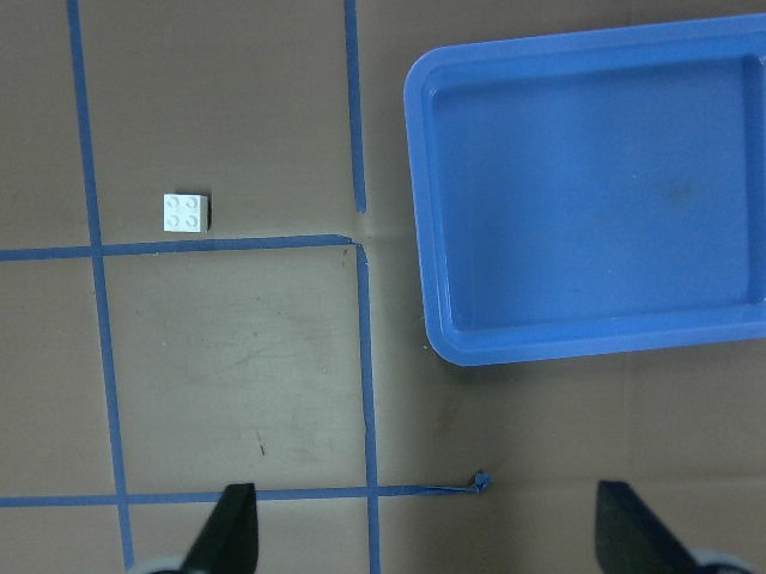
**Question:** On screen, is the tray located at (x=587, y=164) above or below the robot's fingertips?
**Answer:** above

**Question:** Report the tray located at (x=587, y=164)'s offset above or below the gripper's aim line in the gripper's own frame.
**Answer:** 12.9 centimeters up

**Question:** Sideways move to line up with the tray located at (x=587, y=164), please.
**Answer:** 16.1 centimeters to the right

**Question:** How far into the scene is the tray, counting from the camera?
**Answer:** 48.6 centimeters

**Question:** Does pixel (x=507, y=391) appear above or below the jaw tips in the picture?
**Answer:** above

